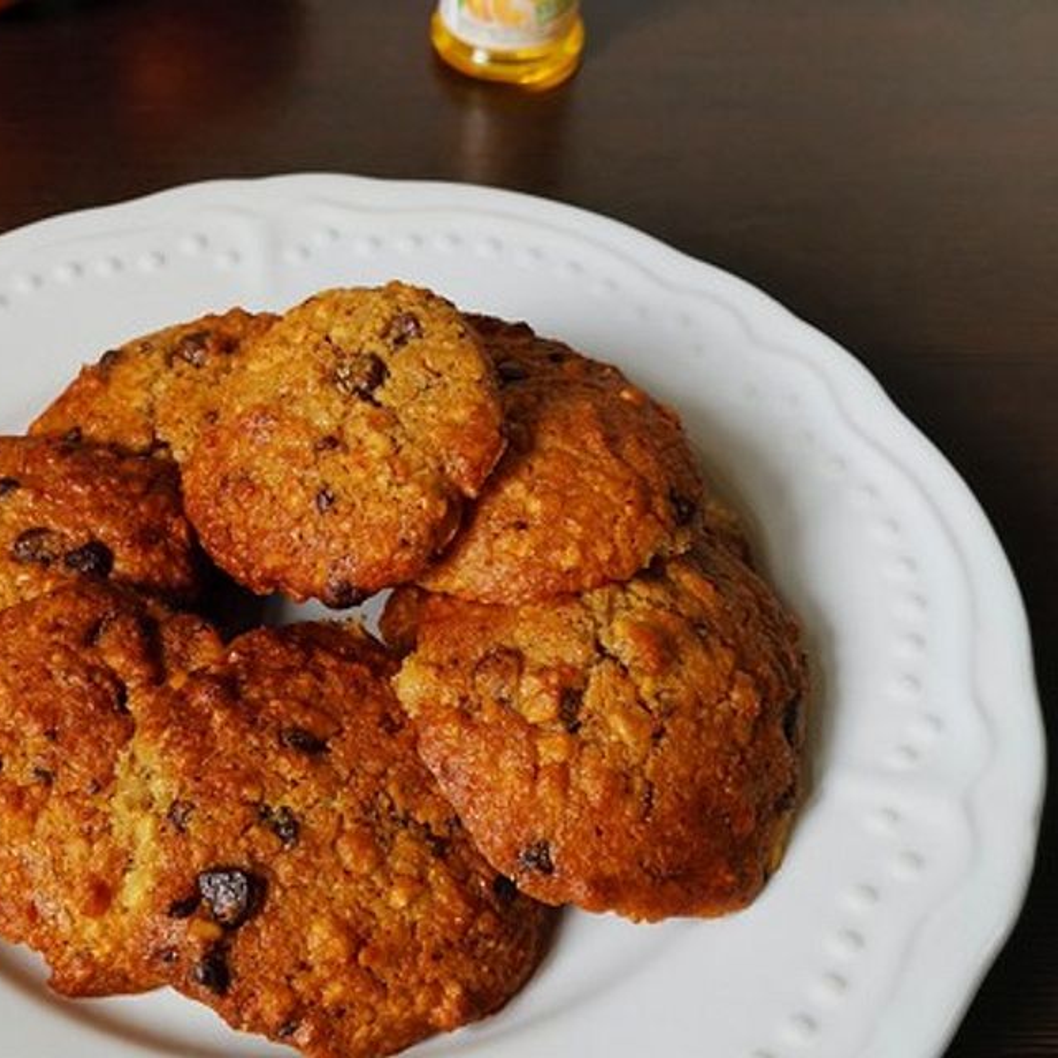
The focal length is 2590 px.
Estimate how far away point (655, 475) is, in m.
0.465
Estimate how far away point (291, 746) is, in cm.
44.0
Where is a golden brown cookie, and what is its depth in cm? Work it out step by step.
Position in the image: (619, 734)
Edge pixels: (397, 685), (797, 774)
Span in pixels = sqrt((797 - 397)^2 + (774 - 685)^2) = 410 px
Actual span ≈ 7.0 cm
Distance from the camera = focal length * actual span / span in pixels = 2590 * 7.0 / 410 = 44.2 cm
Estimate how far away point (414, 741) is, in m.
0.446
